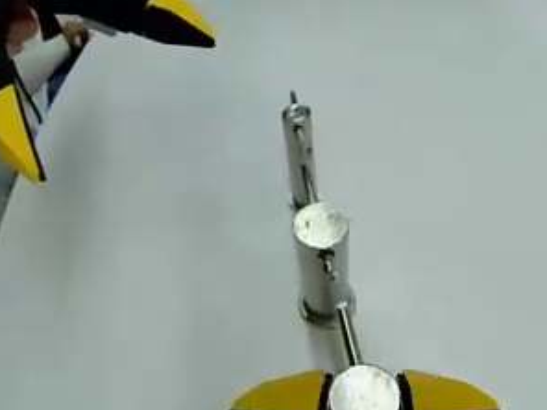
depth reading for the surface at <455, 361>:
154 millimeters.
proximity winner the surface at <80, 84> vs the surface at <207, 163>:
The surface at <207, 163>.
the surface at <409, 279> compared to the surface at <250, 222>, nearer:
The surface at <409, 279>.
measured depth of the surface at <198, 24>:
203 millimeters.
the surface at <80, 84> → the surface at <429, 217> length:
365 millimeters.
